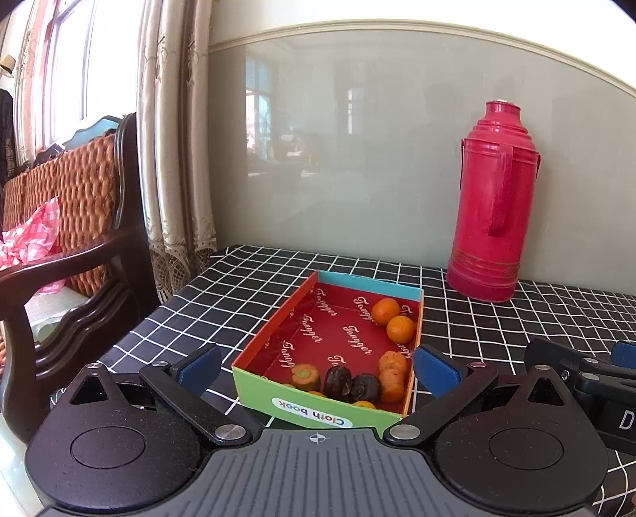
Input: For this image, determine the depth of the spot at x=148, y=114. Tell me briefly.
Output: Depth: 521 mm.
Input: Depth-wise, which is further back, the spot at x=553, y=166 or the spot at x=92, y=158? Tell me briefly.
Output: Looks like the spot at x=92, y=158.
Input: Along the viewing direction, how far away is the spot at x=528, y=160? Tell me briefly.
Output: It's roughly 365 mm from the lens.
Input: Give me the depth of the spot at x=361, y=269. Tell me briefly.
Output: It's about 595 mm away.
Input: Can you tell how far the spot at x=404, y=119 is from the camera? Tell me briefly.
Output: About 531 mm.
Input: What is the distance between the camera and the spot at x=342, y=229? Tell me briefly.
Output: 664 mm, roughly.
